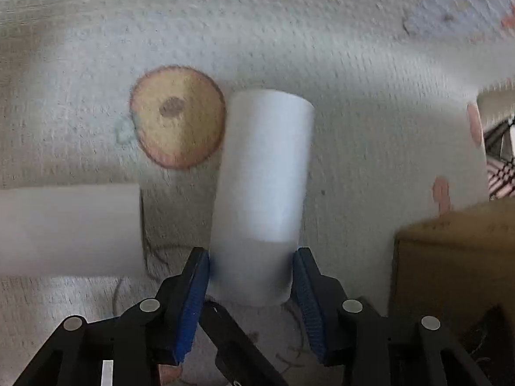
Find a white paper roll and give the pixel. Return JSON.
Answer: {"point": [264, 193]}
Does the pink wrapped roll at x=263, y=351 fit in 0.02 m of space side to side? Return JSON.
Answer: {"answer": null}
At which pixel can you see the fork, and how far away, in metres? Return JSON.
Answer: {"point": null, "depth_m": null}
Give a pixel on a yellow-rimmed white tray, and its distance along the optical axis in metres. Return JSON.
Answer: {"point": null, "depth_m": null}
Locate the patterned cloth and estimate the distance from the camera (metres). Return JSON.
Answer: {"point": [304, 5], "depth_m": 0.16}
